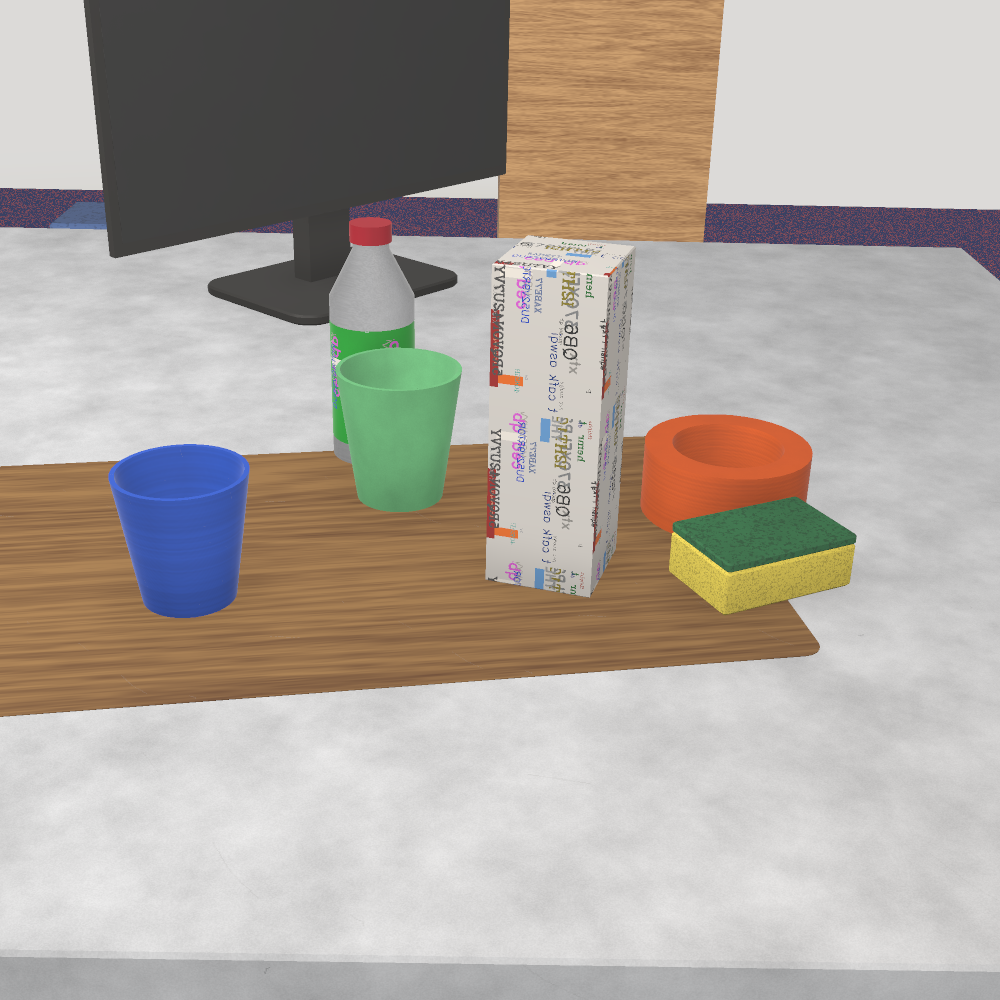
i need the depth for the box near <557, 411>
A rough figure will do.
Roughly 0.79 meters.
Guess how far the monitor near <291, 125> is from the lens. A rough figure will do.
The depth is 1.30 meters.
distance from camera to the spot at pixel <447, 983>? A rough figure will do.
Estimated at 0.56 meters.
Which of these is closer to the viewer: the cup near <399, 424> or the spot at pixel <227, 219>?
Closer: the cup near <399, 424>
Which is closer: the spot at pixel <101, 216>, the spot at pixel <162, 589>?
Closer: the spot at pixel <162, 589>
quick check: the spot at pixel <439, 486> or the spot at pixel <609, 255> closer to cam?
The spot at pixel <609, 255> is closer to the camera.
